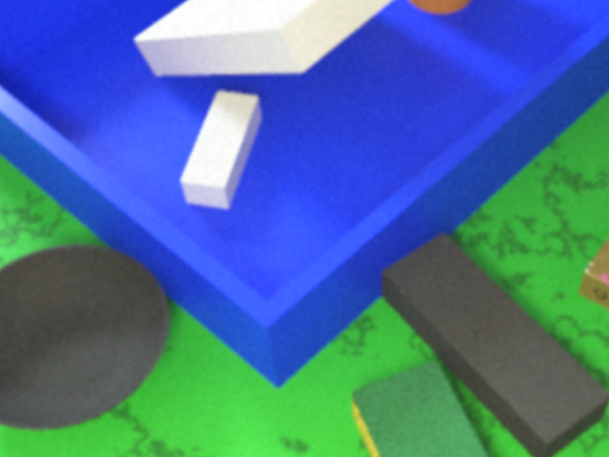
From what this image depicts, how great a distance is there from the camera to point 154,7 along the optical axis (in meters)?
0.88

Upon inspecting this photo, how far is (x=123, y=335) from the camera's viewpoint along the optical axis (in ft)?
2.17

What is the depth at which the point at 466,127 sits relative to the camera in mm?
765

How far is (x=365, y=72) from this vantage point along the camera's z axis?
81.1 cm

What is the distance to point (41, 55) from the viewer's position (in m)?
0.85

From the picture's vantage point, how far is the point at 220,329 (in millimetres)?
644

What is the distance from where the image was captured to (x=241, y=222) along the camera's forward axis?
0.72 metres

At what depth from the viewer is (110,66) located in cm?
83.5
